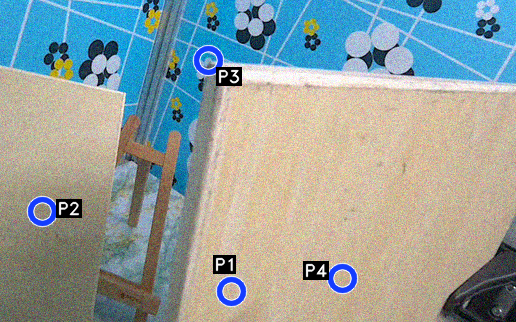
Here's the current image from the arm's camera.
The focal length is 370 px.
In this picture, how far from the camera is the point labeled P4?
Judging by eye, the point labeled P4 is 16.9cm from the camera.

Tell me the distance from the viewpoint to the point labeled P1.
The distance between the lens and the point labeled P1 is 12.0cm.

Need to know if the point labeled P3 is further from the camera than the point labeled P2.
yes

